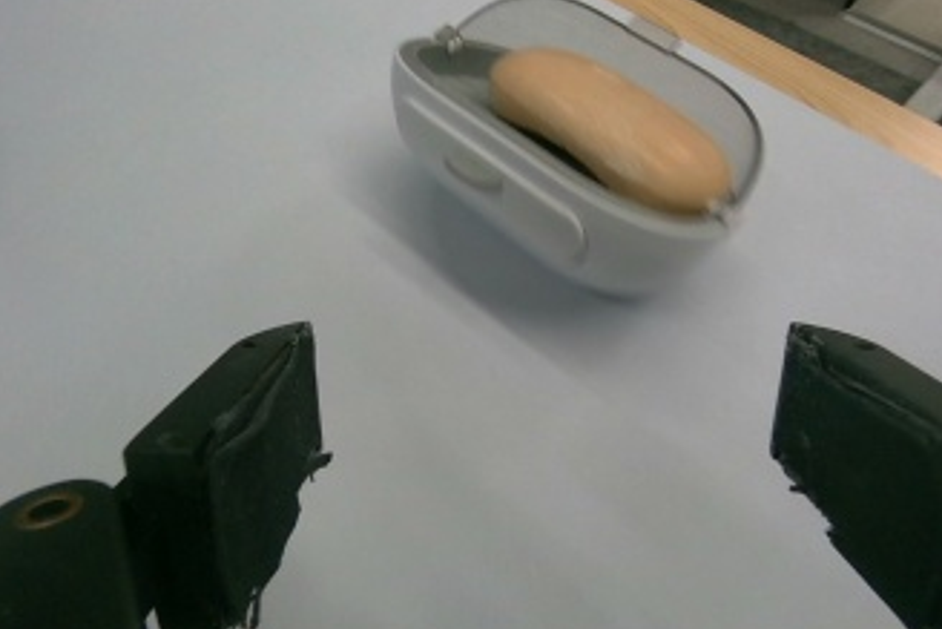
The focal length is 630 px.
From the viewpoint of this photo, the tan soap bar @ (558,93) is 19cm away.
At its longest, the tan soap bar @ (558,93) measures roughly 8cm.
